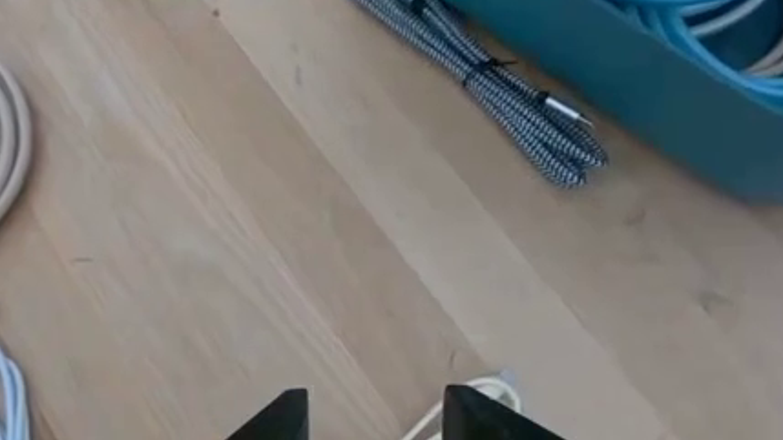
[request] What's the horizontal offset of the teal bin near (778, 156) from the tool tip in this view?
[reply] right: 16 cm
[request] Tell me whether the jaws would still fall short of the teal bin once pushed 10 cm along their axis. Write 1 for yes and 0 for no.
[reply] 1
